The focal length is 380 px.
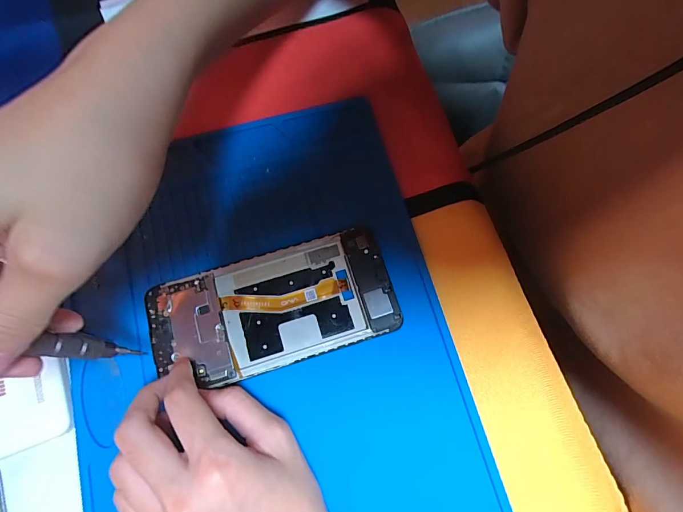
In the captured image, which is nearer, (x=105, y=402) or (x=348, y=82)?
(x=105, y=402)

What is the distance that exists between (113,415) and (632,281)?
319 mm

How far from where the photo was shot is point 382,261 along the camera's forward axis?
0.240 meters

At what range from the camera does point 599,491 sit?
0.226 metres

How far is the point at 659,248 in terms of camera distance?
206 millimetres

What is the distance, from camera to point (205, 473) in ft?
0.519

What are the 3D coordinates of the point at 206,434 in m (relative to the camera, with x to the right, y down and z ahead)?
(-0.061, 0.080, 0.170)

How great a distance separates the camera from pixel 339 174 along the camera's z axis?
267 millimetres

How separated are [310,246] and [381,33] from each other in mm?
178

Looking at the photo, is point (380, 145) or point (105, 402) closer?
point (105, 402)

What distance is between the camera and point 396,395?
240 millimetres

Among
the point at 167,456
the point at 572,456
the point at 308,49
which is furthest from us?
the point at 308,49

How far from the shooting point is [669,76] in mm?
172

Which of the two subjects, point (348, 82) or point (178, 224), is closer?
point (178, 224)

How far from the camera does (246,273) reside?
9.56 inches

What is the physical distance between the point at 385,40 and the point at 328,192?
131 millimetres

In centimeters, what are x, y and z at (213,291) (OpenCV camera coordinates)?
(-8.0, 2.2, 23.6)

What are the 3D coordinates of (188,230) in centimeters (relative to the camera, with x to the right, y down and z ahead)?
(-10.2, -1.7, 25.1)

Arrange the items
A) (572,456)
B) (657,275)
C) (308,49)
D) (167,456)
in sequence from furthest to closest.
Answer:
(308,49) > (572,456) > (657,275) > (167,456)

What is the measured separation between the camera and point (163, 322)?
231 mm

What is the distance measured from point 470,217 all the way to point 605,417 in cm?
17.7

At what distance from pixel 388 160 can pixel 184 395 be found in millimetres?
197

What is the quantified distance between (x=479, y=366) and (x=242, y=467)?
6.54 inches
